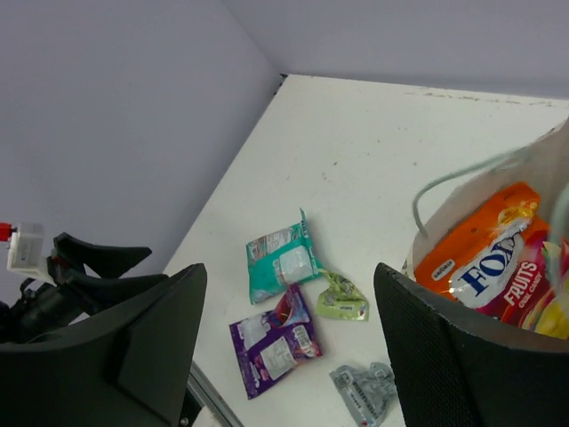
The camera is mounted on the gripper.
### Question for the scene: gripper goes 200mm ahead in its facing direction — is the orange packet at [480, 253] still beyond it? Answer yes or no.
No

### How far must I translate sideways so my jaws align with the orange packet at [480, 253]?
Right by 19.0cm

